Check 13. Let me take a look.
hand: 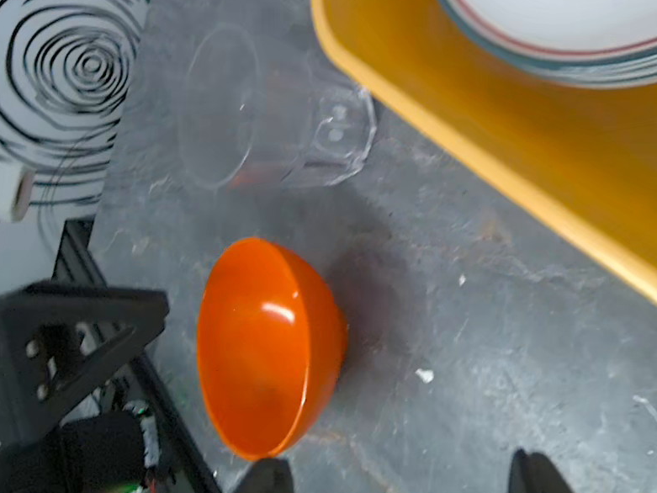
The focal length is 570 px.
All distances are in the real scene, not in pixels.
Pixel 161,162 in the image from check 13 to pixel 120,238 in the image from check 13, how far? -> roughly 108 mm
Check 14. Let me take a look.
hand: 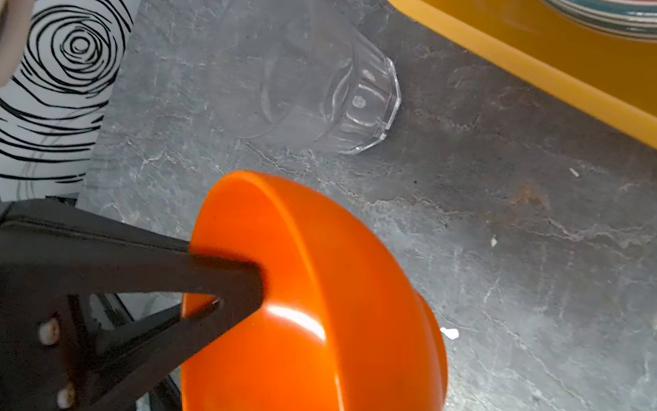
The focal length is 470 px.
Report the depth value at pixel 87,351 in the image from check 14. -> roughly 169 mm
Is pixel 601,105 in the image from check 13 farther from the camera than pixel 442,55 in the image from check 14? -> nope
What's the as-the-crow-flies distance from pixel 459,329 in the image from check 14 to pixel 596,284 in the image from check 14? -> roughly 76 mm
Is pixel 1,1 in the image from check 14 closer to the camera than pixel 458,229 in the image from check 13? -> yep
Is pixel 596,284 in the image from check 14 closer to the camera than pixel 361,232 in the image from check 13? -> yep
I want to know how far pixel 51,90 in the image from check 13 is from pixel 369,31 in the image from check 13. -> roughly 509 mm
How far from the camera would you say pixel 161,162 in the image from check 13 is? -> roughly 559 mm
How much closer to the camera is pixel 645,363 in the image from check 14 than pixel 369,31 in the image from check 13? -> 82 mm
